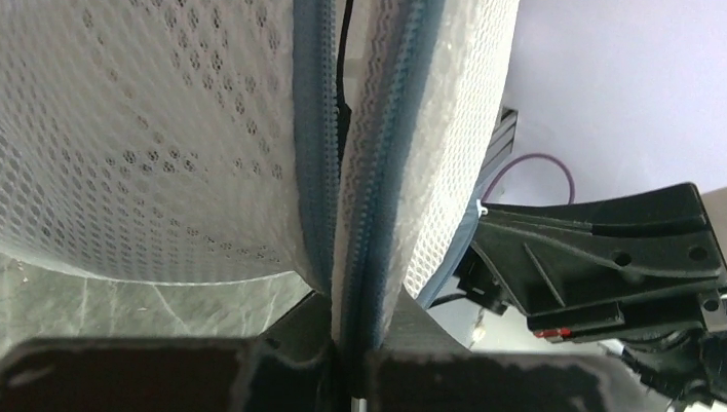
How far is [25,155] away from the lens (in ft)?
0.40

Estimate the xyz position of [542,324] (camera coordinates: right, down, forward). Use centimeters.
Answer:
(10.1, 6.7, 24.3)

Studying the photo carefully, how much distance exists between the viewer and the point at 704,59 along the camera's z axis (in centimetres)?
49.3

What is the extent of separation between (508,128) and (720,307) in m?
0.51

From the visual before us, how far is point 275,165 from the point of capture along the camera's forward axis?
0.10 meters

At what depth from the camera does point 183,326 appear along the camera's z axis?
0.914 ft

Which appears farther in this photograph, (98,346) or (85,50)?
(85,50)

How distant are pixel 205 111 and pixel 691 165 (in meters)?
0.65

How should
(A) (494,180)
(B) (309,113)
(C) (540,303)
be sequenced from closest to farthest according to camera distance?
(B) (309,113), (C) (540,303), (A) (494,180)

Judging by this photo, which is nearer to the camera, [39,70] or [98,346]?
[98,346]

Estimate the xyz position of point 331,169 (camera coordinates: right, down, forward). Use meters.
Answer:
(-0.007, -0.008, 0.097)

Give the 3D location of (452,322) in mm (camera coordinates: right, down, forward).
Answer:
(161, 209, 789)

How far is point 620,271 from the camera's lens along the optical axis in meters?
0.21

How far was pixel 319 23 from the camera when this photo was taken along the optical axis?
88 mm

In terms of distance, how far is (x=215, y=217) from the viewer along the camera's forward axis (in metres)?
0.12

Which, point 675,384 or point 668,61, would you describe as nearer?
point 675,384

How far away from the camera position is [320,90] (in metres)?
0.09

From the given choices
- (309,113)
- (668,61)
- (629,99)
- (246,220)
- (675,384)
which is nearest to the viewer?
(309,113)

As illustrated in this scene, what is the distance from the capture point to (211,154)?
11.2 centimetres

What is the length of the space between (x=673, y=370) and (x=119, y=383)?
350mm

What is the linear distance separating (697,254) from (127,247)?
23.5cm

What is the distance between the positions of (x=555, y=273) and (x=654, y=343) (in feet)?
0.28

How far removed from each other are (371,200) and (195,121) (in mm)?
59
